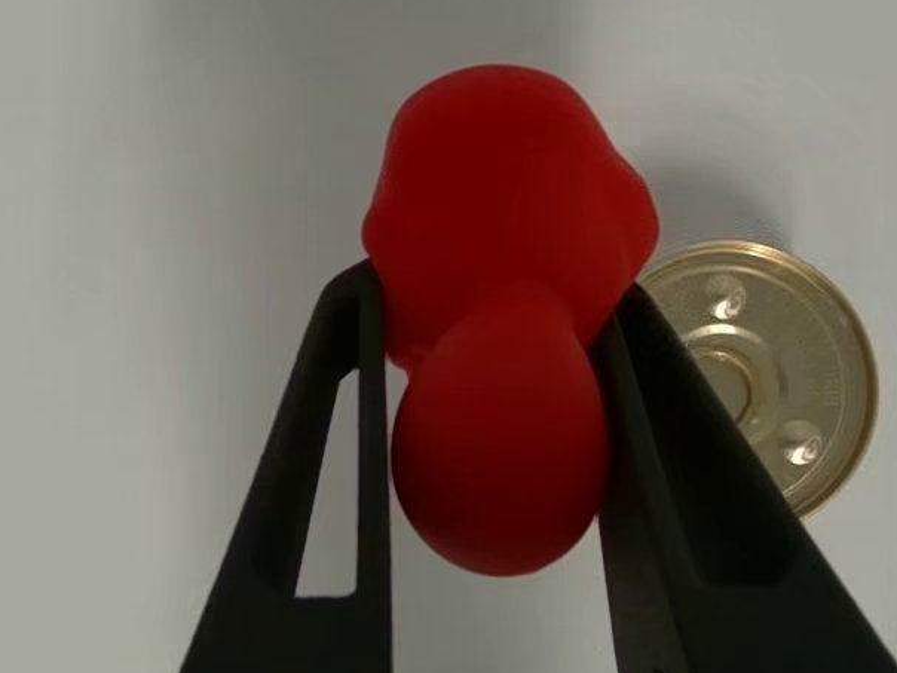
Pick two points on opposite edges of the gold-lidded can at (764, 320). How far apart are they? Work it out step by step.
Physical size ~ 6.0 cm
Endpoints: (711, 242), (858, 460)
Size in pixels = sqrt((858 - 711)**2 + (460 - 242)**2) = 263 px
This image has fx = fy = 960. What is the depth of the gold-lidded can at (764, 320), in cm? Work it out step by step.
Distance = focal length * physical size / size in pixels = 960 * 6.0 / 263 = 21.9 cm
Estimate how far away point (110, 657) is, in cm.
25.3
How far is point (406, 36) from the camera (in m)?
0.267
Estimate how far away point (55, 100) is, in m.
0.268
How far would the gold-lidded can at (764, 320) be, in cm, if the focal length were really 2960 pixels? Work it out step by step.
Distance = focal length * physical size / size in pixels = 2960 * 6.0 / 263 = 67.5 cm
